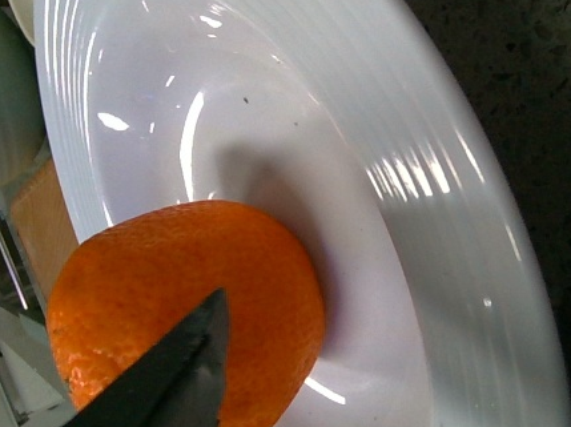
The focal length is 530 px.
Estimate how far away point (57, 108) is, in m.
0.194
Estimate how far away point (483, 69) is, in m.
0.100
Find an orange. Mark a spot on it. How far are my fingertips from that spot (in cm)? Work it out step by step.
Where the fingertips would meet: at (381, 301), depth ≈ 10.0 cm
Orange: at (181, 282), depth ≈ 12.5 cm
Ahead = object depth - fingertip depth = 12.5 - 10.0 = 2.5 cm
Right of the fingertips ≈ -4.5 cm
Down from the fingertips ≈ 0.1 cm
Distance = sqrt(ahead^2 + right^2 + down^2) = sqrt(2.5^2 + (-4.5)^2 + 0.1^2) = 5.1 cm
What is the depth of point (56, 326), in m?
0.127
